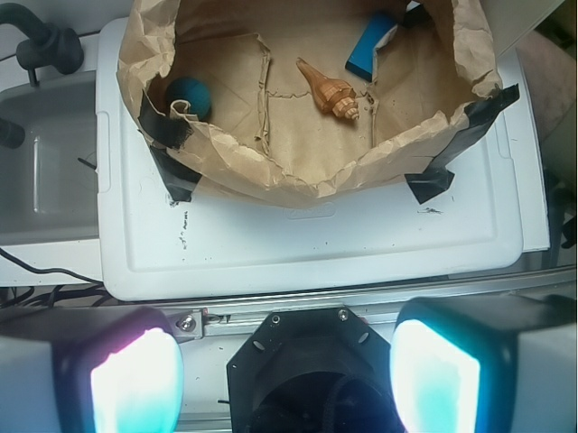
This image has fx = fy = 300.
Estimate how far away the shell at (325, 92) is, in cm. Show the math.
Real size ~ 2.9 cm
Opposite edges: (317, 108), (332, 79)
Size in pixels = sqrt((332 - 317)**2 + (108 - 79)**2) = 33 px
Depth = focal length * real size / size in pixels = 300 * 2.9 / 33 = 26.4 cm
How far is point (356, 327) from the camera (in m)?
0.257
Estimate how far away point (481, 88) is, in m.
0.174
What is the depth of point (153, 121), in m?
0.164
